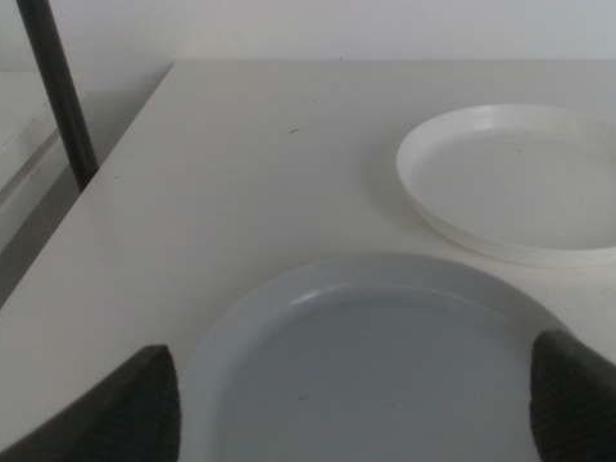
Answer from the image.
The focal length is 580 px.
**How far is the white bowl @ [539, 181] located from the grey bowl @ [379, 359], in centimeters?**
Straight line: 20.8 centimeters.

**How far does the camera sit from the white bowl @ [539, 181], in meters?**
It's about 0.414 meters away.

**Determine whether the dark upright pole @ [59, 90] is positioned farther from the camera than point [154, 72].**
Nope

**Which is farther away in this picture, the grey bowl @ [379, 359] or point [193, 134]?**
Looks like point [193, 134].

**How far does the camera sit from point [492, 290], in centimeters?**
Depth: 31.3 centimeters.

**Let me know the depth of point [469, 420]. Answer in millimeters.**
The camera is 260 millimeters from point [469, 420].

